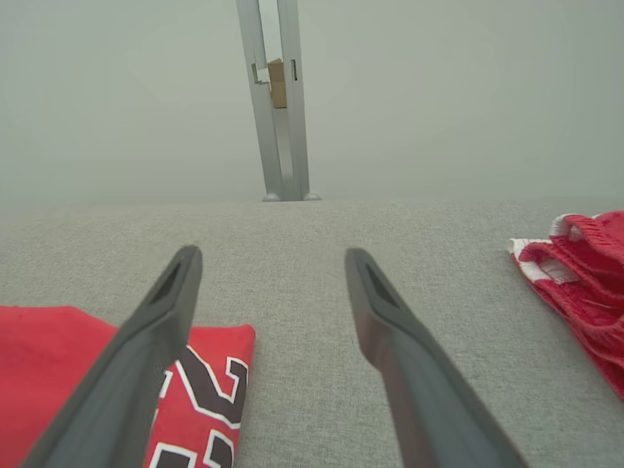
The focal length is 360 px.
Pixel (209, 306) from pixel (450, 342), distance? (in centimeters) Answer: 18.0
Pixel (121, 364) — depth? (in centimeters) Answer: 6.5
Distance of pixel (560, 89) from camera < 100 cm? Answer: Yes.
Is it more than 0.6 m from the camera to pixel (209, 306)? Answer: No.
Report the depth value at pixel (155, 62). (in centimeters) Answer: 65.0
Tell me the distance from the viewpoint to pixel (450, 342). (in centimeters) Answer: 25.6
